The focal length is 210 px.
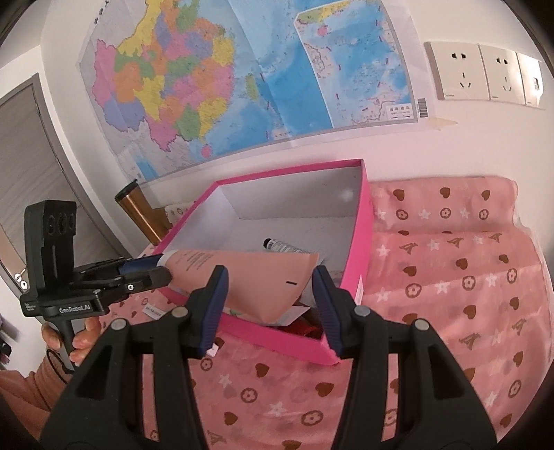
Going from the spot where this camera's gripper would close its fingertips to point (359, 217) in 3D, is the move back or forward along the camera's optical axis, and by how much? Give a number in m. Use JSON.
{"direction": "forward", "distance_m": 0.066}

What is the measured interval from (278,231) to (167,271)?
247 mm

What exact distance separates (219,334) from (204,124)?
14.94 inches

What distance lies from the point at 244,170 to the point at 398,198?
294 mm

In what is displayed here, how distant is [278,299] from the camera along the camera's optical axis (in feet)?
0.396

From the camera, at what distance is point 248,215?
0.453 meters

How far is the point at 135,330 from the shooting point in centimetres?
6.3

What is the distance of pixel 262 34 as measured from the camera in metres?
0.229

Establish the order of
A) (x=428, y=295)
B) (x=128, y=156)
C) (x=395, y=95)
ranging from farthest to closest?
(x=128, y=156), (x=395, y=95), (x=428, y=295)

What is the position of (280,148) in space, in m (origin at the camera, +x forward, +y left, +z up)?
(0.357, -0.021, 0.120)

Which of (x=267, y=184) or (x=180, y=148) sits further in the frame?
(x=180, y=148)

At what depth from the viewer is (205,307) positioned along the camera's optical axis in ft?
0.257

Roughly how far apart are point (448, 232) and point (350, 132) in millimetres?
222

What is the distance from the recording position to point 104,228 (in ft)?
3.804

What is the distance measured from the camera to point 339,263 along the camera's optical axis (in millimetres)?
277

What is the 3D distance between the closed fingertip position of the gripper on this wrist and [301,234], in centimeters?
23.9

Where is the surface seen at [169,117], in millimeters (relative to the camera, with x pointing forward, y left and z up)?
(414, 228, 229)

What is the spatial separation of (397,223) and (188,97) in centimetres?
45.0

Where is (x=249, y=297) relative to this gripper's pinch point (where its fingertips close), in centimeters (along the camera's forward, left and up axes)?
(-0.3, 1.3, -1.3)

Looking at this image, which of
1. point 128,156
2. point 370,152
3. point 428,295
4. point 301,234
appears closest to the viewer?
point 428,295

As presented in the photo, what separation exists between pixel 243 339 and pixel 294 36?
0.417m

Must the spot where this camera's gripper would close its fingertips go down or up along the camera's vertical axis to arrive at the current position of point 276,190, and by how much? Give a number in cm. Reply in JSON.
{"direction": "up", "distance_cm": 8.3}

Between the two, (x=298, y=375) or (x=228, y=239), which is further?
(x=228, y=239)

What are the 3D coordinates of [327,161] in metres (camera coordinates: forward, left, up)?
(0.334, -0.097, 0.093)

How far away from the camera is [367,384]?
0.133 feet

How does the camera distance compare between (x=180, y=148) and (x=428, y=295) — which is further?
(x=180, y=148)

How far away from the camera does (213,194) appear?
41.7cm
